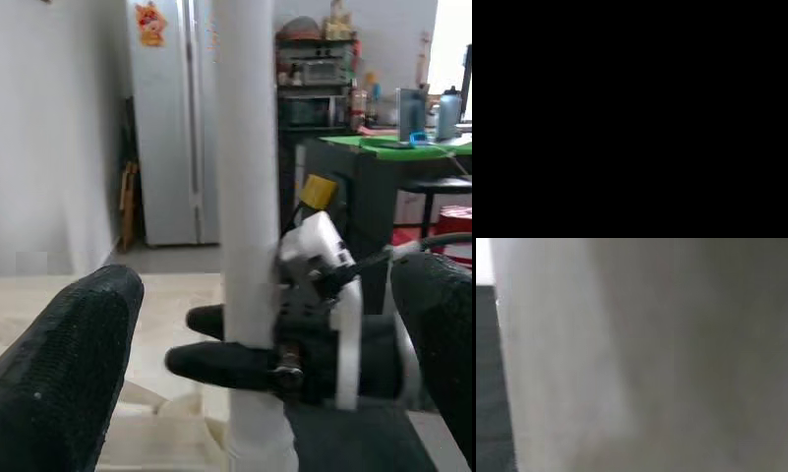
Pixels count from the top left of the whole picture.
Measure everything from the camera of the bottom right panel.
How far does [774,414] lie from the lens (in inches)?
1.95

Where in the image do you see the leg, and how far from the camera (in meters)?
[690, 396], 0.049 meters

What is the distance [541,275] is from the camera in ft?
0.170

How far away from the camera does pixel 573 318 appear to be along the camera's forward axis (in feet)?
0.169

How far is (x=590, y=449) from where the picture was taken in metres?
0.055

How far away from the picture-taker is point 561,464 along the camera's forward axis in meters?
0.058

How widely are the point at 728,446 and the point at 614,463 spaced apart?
0.015m

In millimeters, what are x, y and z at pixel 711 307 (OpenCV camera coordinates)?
(9, -5, 47)

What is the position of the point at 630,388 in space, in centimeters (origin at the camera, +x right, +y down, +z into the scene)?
(0.0, 0.4, 5.0)

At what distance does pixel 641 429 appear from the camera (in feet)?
0.168

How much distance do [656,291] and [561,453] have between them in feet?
0.089

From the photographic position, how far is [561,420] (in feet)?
0.186

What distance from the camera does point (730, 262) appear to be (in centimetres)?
4.6
